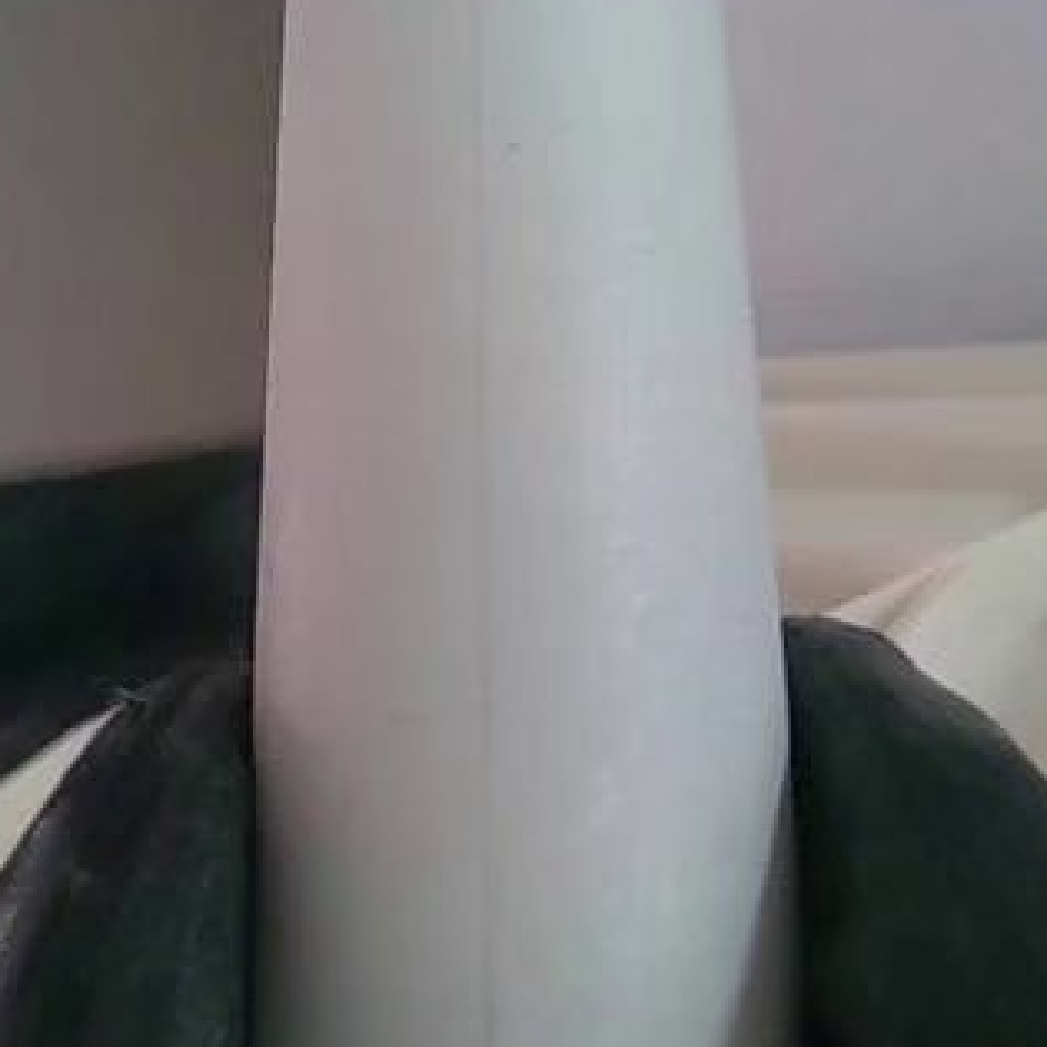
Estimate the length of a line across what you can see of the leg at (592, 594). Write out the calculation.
Actual size ≈ 3.0 cm
Edge pixels: (260, 594), (772, 594)
Size in the image = 772 - 260 = 512 px
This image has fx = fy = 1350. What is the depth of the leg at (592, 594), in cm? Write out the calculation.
Depth = focal length × actual size / size in the image = 1350 × 3.0 / 512 = 7.9 cm
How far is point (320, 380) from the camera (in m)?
0.081
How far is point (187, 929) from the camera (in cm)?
6.6
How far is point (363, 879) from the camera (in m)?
0.072
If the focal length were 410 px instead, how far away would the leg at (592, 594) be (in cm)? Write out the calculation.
Depth = focal length × actual size / size in the image = 410 × 3.0 / 512 = 2.4 cm
